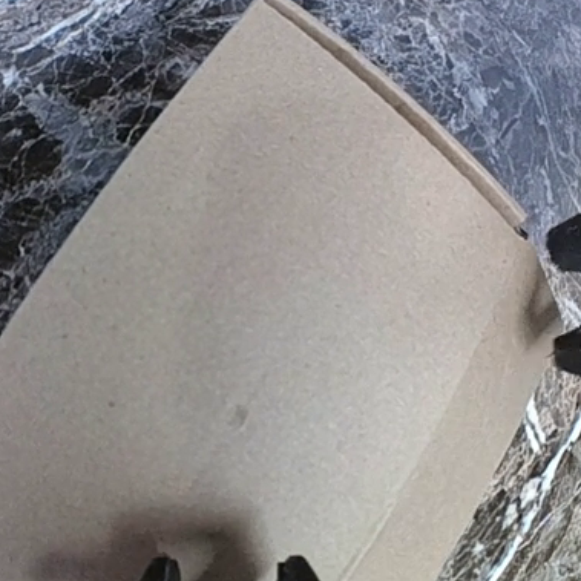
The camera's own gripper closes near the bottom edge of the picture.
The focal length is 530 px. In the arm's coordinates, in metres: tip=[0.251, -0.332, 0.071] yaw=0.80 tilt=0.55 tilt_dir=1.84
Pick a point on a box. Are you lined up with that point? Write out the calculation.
Box: pixel (278, 353)
Spot straight below the gripper: (227, 567)
Gap right in the picture: about 0.010 m
Gap up in the picture: about 0.044 m
Picture right, in the arm's axes = (cos(yaw), sin(yaw)) = (cos(0.80), sin(0.80)) = (0.697, 0.717)
Picture up, in the arm's axes = (-sin(yaw), cos(yaw)) = (-0.717, 0.697)
Move = gap right * picture right + gap up * picture up = 0.010 * (0.697, 0.717) + 0.044 * (-0.717, 0.697) = (-0.025, 0.038) m
Target = tip + move = (0.251, -0.332) + (-0.025, 0.038) = (0.226, -0.294) m
Distance to move = sqrt((-0.025)^2 + 0.038^2) = 0.045 m
Lined up (within 0.02 m)? 0.045 >= 0.02, so no
